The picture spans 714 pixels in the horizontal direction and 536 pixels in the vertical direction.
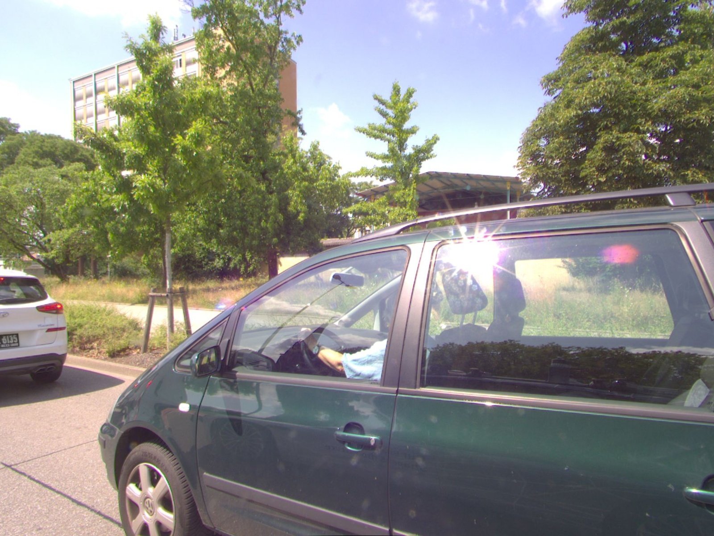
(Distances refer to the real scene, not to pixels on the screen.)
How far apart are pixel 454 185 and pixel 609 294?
49.7 m

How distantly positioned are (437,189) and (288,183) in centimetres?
3252

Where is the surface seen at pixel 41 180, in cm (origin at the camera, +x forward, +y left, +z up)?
(2707, 1941, 518)

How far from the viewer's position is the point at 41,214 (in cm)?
2913

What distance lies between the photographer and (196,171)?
7.46 meters

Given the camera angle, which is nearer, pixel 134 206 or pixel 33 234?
pixel 134 206

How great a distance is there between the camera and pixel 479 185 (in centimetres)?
4526

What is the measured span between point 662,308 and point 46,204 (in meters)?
37.3

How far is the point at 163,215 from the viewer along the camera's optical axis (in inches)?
294

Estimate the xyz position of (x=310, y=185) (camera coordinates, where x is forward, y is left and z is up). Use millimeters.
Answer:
(19064, 2011, 3437)

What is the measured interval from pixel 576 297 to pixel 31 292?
745cm

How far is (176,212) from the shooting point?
7.61m

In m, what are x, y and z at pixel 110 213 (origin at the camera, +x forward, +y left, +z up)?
(18.44, 10.35, 2.20)

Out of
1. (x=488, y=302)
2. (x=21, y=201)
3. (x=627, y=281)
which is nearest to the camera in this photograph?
(x=627, y=281)

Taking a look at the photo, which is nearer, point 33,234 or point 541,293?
point 541,293

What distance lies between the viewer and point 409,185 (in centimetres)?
1660

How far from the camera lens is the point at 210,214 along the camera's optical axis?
2085 centimetres

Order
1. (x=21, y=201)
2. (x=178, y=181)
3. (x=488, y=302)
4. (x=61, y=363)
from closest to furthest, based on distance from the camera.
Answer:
(x=488, y=302), (x=61, y=363), (x=178, y=181), (x=21, y=201)

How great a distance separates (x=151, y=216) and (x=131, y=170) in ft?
2.58

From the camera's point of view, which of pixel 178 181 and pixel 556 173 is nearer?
pixel 178 181

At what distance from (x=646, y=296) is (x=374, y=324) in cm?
216

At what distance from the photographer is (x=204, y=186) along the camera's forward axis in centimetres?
820

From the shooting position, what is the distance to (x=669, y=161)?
47.2 ft
